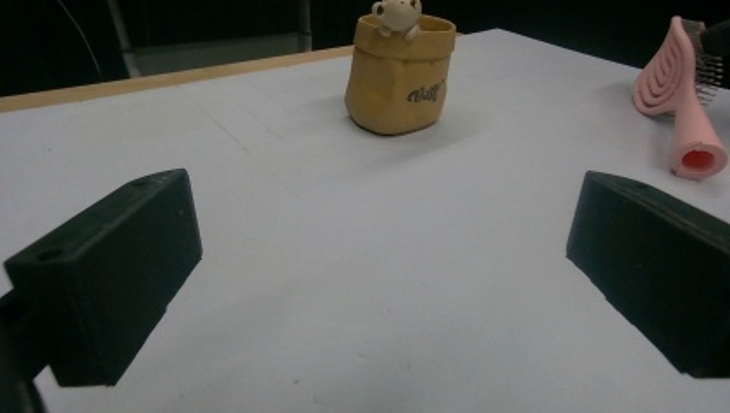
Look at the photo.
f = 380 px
Query: Ranking the point at 307,393 and the point at 515,61 by distance from the camera, which comes out farther?
Result: the point at 515,61
Query: ok so the point at 278,80 and the point at 92,78, which one is further away from the camera in this shot
Result: the point at 92,78
Query: What's the depth of the point at 104,393 in this frame? No need to be exact.
Result: 13 centimeters
